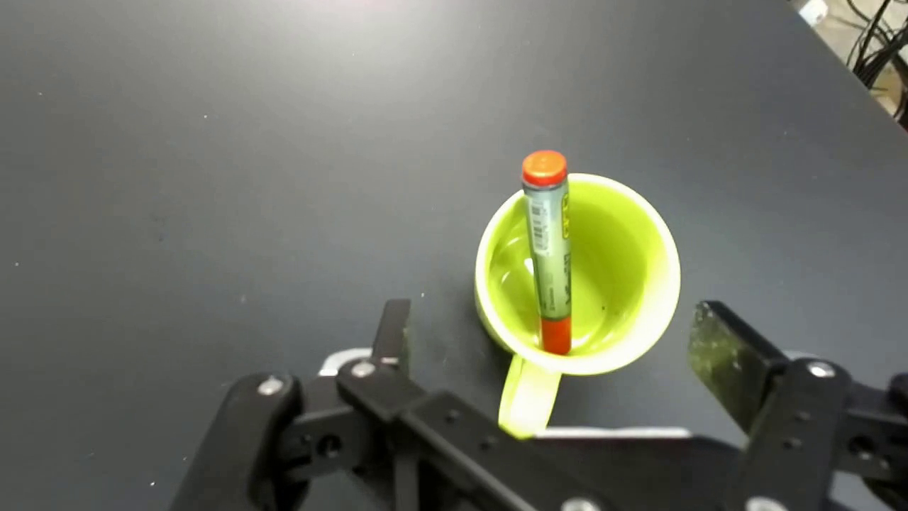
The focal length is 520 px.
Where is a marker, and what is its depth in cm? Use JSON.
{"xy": [543, 164], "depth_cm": 20.3}
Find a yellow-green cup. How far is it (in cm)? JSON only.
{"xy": [626, 267], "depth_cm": 26.6}
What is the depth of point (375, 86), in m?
0.338
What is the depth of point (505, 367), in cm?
30.9
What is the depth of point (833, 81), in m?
0.333
